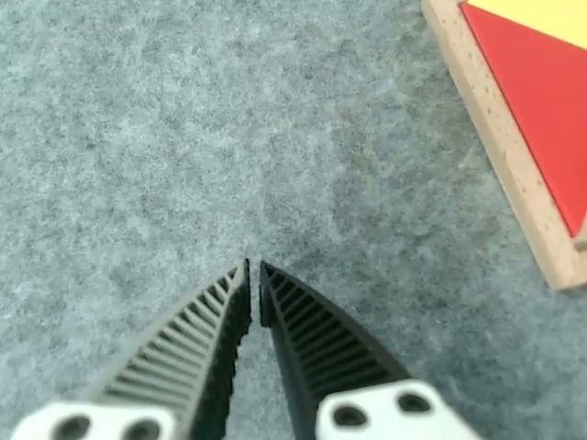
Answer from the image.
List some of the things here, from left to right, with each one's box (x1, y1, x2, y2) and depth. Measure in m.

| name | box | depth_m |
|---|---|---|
| wooden puzzle tray | [422, 0, 587, 289] | 0.139 |
| red triangle puzzle piece | [461, 3, 587, 236] | 0.144 |

